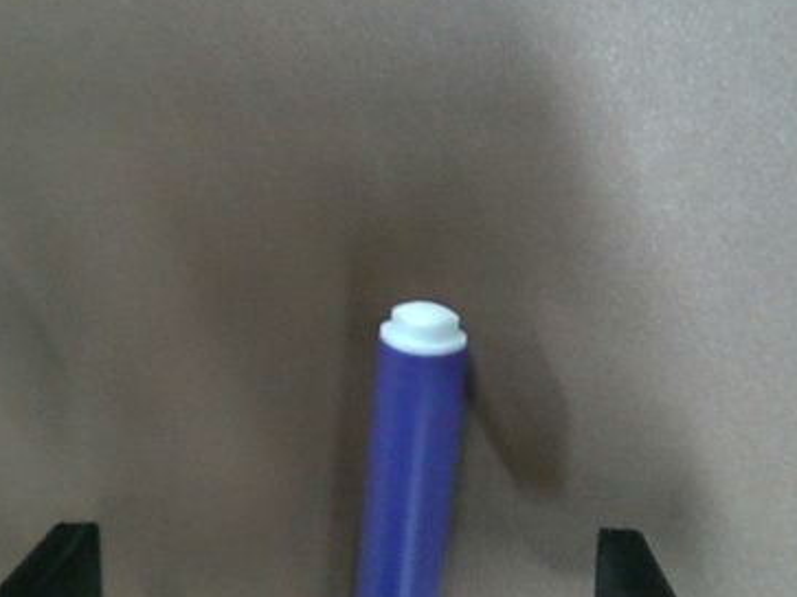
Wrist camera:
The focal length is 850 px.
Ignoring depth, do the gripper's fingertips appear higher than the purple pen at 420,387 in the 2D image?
no
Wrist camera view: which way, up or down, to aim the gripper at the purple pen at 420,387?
up
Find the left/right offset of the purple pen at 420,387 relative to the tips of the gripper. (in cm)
right: 1.3cm
